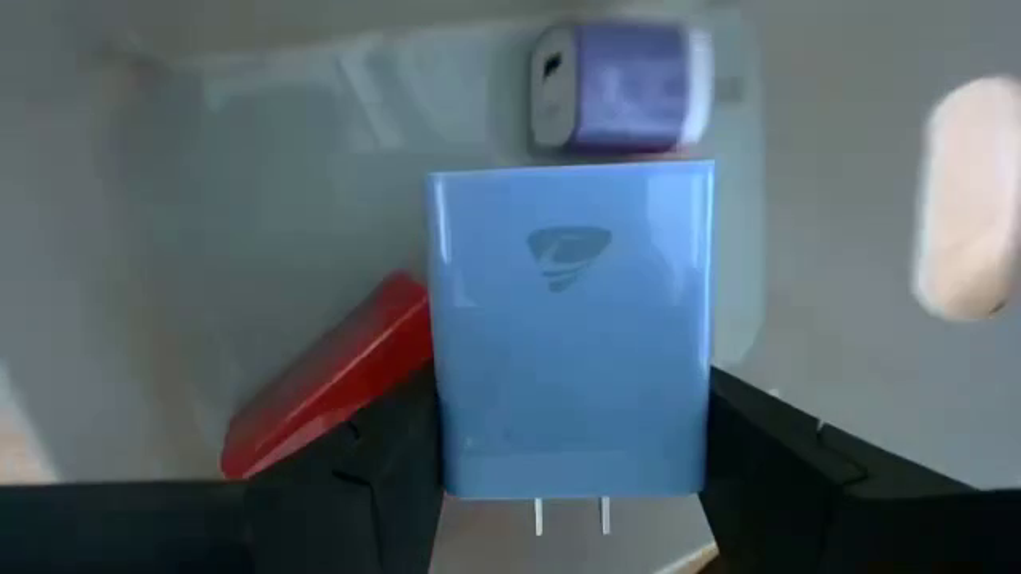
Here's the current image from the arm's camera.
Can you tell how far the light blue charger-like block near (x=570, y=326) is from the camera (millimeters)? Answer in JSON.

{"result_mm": 82}

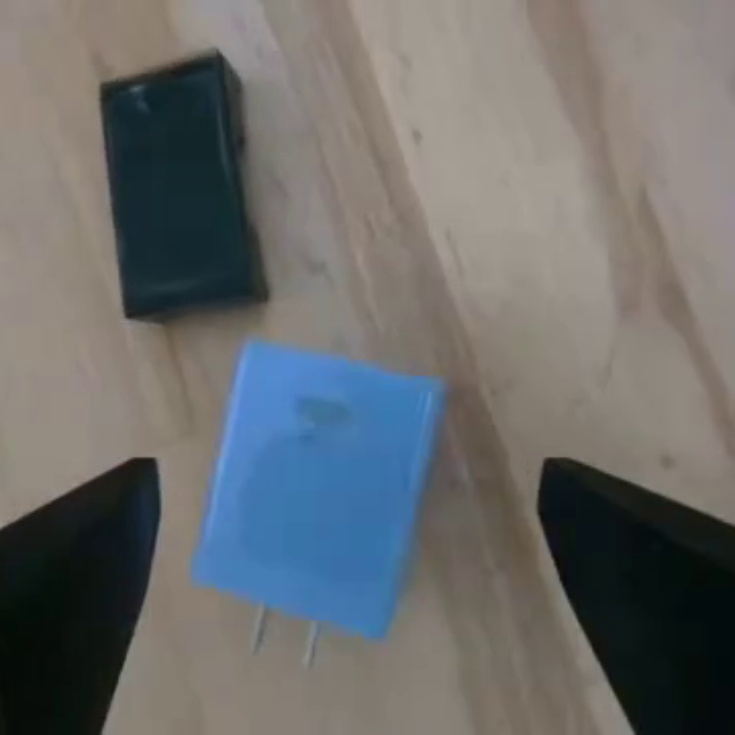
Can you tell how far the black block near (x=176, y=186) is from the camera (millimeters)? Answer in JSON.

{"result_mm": 159}

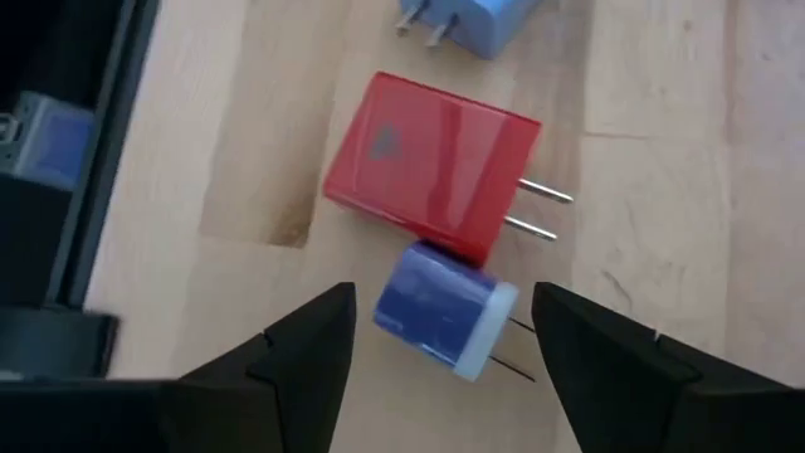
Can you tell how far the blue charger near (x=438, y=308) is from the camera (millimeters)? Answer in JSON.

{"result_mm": 112}

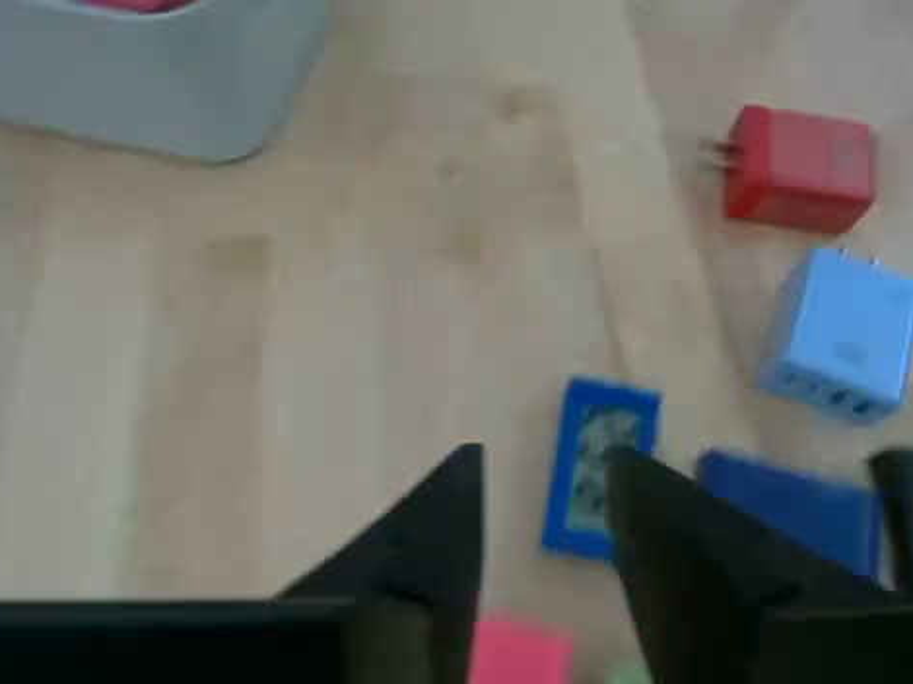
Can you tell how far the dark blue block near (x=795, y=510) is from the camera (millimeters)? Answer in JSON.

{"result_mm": 217}

